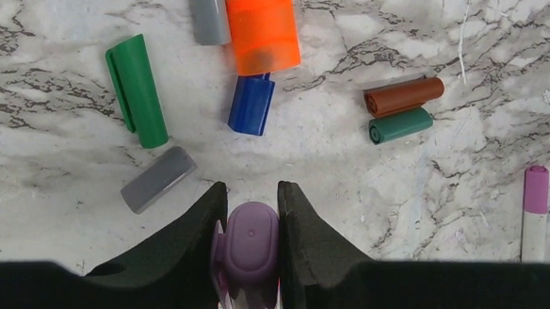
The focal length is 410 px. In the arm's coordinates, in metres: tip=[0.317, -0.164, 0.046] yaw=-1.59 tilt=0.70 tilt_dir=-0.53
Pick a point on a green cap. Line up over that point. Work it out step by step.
Green cap: at (128, 58)
Where the gripper would land: (224, 162)
Offset right in the image ≈ -0.037 m
Offset up in the image ≈ 0.047 m
Image right, in the arm's axes = (cos(yaw), sin(yaw)) = (cos(-1.59), sin(-1.59)) = (-0.019, -1.000)
Image up, in the arm's axes = (-sin(yaw), cos(yaw)) = (1.000, -0.019)
Move = offset right · image right + offset up · image up = -0.037 · (-0.019, -1.000) + 0.047 · (1.000, -0.019) = (0.048, 0.036) m
New position = tip + move = (0.317, -0.164) + (0.048, 0.036) = (0.365, -0.128) m
Distance to move = √(0.048² + 0.036²) = 0.060 m
Already lined up (within 0.02 m)? 0.060 ≥ 0.02, so no
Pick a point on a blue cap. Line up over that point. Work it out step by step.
Blue cap: at (255, 87)
Where the gripper would land: (224, 162)
Offset right in the image ≈ 0.009 m
Offset up in the image ≈ 0.034 m
Image right, in the arm's axes = (cos(yaw), sin(yaw)) = (cos(-1.59), sin(-1.59)) = (-0.019, -1.000)
Image up, in the arm's axes = (-sin(yaw), cos(yaw)) = (1.000, -0.019)
Move = offset right · image right + offset up · image up = 0.009 · (-0.019, -1.000) + 0.034 · (1.000, -0.019) = (0.034, -0.010) m
New position = tip + move = (0.317, -0.164) + (0.034, -0.010) = (0.351, -0.174) m
Distance to move = √(0.034² + (-0.010)²) = 0.035 m
Already lined up (within 0.02 m)? 0.035 ≥ 0.02, so no
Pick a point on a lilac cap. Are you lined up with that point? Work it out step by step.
Lilac cap: at (536, 177)
Where the gripper would land: (224, 162)
Offset right in the image ≈ 0.200 m
Offset up in the image ≈ -0.034 m
Image right, in the arm's axes = (cos(yaw), sin(yaw)) = (cos(-1.59), sin(-1.59)) = (-0.019, -1.000)
Image up, in the arm's axes = (-sin(yaw), cos(yaw)) = (1.000, -0.019)
Move = offset right · image right + offset up · image up = 0.200 · (-0.019, -1.000) + (-0.034) · (1.000, -0.019) = (-0.038, -0.199) m
New position = tip + move = (0.317, -0.164) + (-0.038, -0.199) = (0.279, -0.363) m
Distance to move = √((-0.038)² + (-0.199)²) = 0.203 m
Lined up (within 0.02 m)? 0.203 ≥ 0.02, so no
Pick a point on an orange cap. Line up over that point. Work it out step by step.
Orange cap: at (258, 9)
Where the gripper would land: (224, 162)
Offset right in the image ≈ 0.010 m
Offset up in the image ≈ 0.064 m
Image right, in the arm's axes = (cos(yaw), sin(yaw)) = (cos(-1.59), sin(-1.59)) = (-0.019, -1.000)
Image up, in the arm's axes = (-sin(yaw), cos(yaw)) = (1.000, -0.019)
Move = offset right · image right + offset up · image up = 0.010 · (-0.019, -1.000) + 0.064 · (1.000, -0.019) = (0.064, -0.011) m
New position = tip + move = (0.317, -0.164) + (0.064, -0.011) = (0.381, -0.175) m
Distance to move = √(0.064² + (-0.011)²) = 0.065 m
Already lined up (within 0.02 m)? 0.065 ≥ 0.02, so no
